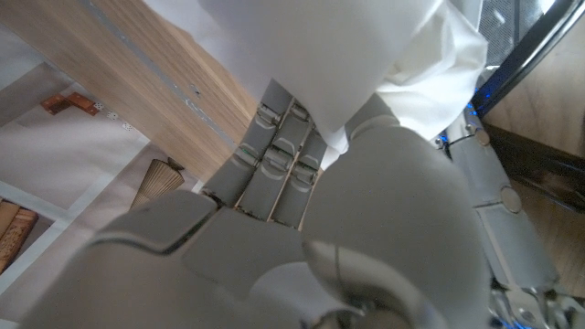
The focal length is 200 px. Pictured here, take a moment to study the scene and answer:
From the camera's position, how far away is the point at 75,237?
372 millimetres

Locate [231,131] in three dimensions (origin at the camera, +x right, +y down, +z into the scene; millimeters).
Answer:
(-84, -49, 266)

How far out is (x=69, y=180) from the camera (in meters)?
0.37

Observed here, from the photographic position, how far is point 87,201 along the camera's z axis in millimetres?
385

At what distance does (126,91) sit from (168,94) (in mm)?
109

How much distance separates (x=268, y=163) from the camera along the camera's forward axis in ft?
0.30

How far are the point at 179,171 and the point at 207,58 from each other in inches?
14.79

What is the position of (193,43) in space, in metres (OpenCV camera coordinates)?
(-0.091, -0.104, 0.179)

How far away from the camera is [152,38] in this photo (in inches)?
7.79

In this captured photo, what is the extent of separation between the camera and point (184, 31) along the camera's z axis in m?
0.17

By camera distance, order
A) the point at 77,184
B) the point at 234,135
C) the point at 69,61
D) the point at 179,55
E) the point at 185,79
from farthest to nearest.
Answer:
1. the point at 77,184
2. the point at 69,61
3. the point at 234,135
4. the point at 185,79
5. the point at 179,55

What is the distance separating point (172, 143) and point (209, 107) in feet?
0.70

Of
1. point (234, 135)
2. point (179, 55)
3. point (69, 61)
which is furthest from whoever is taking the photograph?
point (69, 61)

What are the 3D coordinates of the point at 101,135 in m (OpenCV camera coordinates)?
(-0.384, -0.066, 0.401)

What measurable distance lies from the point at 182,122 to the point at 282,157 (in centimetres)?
27.8

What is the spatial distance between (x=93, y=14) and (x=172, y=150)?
258mm

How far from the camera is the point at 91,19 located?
21.6 cm

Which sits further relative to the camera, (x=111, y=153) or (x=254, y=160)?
(x=111, y=153)

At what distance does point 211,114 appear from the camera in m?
0.26

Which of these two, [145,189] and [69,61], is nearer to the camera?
[69,61]

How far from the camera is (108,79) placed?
1.014ft

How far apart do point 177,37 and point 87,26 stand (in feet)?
0.47
